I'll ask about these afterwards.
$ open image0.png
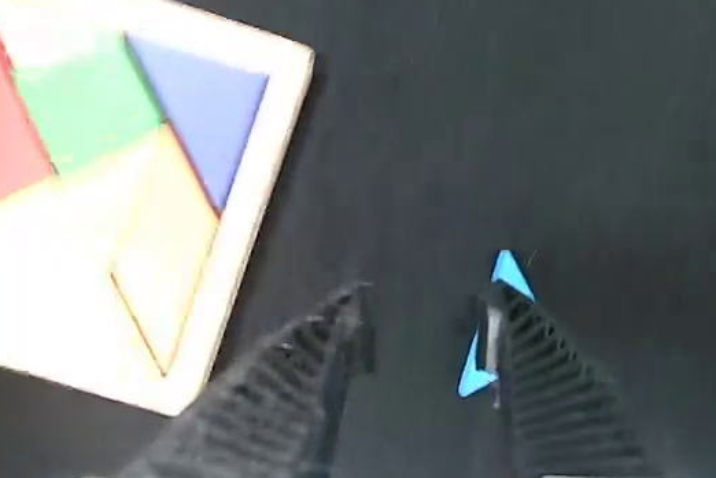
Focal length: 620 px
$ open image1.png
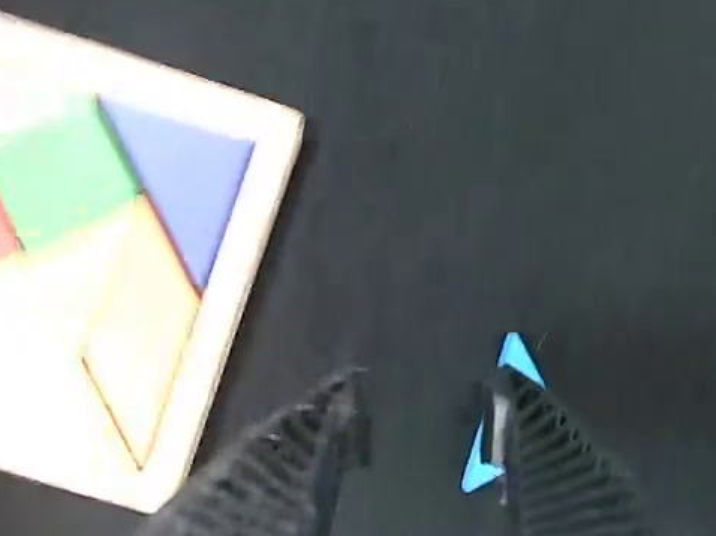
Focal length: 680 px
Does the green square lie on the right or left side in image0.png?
left
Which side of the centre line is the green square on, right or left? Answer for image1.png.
left
